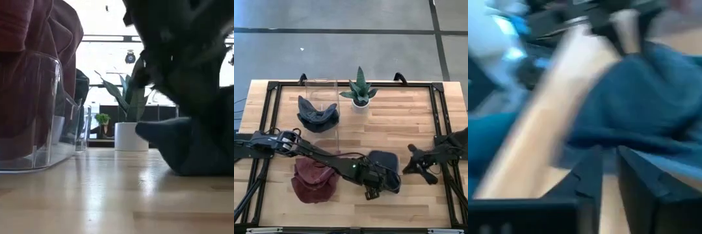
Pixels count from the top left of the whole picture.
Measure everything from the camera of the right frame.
Question: Sideways, where's the blue cloth near x=673, y=111 compared to the fingertips?
1: left by 63 mm
2: right by 63 mm
Answer: 2: right by 63 mm

Question: Does the TCP fall short of the blue cloth near x=673, y=111 after 100 mm along its heading?
1: Yes
2: No
Answer: 2: No

